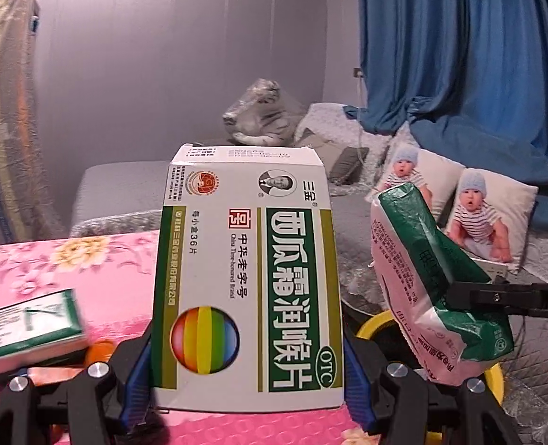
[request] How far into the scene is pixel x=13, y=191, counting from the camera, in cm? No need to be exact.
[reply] 96 cm
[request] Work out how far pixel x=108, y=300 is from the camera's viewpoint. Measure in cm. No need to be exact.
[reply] 38 cm
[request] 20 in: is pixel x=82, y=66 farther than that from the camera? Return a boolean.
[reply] true
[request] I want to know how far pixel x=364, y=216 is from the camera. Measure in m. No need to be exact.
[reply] 1.20 m
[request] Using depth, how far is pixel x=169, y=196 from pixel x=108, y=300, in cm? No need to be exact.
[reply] 36 cm
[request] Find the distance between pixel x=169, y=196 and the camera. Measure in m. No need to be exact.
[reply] 0.11 m
